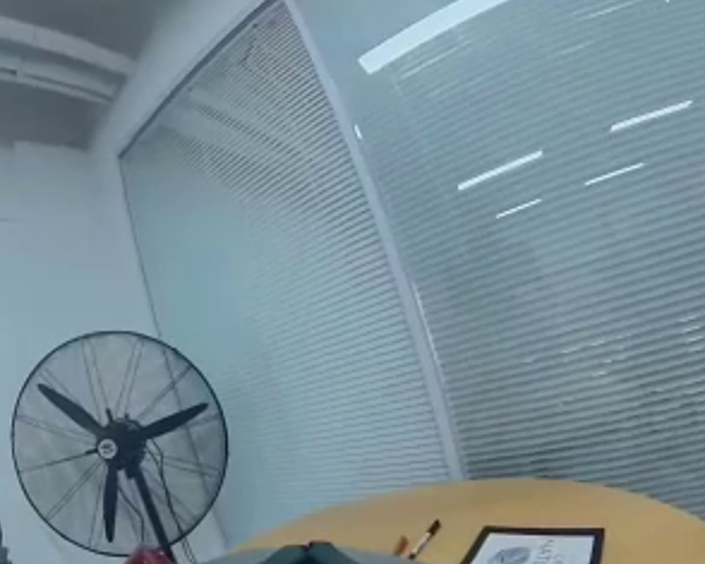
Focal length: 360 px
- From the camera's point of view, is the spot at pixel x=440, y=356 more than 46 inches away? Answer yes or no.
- no
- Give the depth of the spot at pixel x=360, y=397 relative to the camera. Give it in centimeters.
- 98.2 centimeters
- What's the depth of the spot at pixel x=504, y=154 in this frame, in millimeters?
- 843 millimeters
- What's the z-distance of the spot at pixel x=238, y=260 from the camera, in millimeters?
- 1200 millimeters
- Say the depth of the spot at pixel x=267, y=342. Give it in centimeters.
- 113.5 centimeters
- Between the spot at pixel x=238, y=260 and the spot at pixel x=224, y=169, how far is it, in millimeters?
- 337 millimeters
